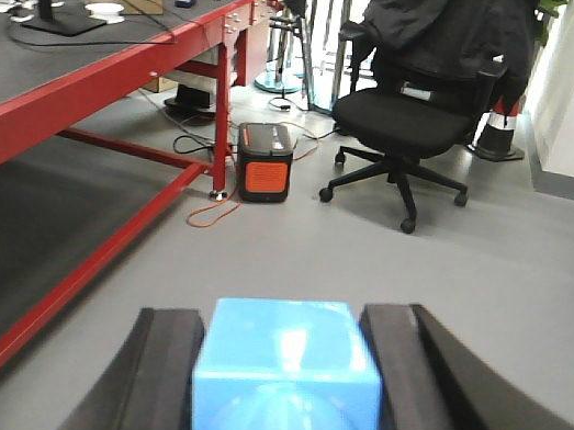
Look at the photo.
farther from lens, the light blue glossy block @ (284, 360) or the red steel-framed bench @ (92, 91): red steel-framed bench
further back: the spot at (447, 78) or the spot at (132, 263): spot at (447, 78)
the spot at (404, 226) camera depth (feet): 7.0
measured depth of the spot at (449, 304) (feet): 6.0
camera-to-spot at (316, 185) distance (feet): 7.9
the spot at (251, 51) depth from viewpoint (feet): 7.1
